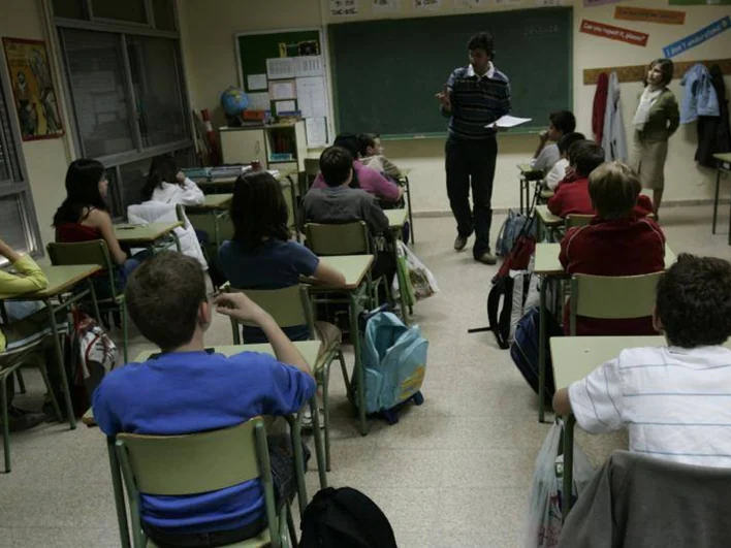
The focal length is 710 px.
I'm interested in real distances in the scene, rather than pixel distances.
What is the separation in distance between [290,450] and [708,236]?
16.8 ft

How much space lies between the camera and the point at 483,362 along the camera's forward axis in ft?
12.2

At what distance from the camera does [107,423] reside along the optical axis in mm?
1546

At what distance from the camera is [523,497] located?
248cm

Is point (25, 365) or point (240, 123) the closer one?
point (25, 365)

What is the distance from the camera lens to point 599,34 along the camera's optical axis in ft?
22.7

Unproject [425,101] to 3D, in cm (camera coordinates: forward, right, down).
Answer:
(733, 63, -179)

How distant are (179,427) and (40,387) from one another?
8.98 feet

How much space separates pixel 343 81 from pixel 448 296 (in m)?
3.45

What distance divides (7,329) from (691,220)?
5.85m

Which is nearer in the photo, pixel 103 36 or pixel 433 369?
pixel 433 369

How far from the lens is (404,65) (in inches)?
286

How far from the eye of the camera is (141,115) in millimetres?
6277

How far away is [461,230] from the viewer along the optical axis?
5.98 meters

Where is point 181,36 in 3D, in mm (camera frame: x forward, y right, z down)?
(7299, -1891, -2437)

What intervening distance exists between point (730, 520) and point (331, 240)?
2.70 metres

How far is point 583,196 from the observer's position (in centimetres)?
373

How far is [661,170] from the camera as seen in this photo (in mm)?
6523

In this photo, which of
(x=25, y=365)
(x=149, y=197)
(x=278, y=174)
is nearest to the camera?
(x=25, y=365)

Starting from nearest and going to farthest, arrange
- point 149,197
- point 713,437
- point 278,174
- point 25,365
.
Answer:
point 713,437 → point 25,365 → point 149,197 → point 278,174

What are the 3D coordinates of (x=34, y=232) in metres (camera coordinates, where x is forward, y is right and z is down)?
(4.76, -2.21, -0.28)

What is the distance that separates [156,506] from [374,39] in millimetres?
6393
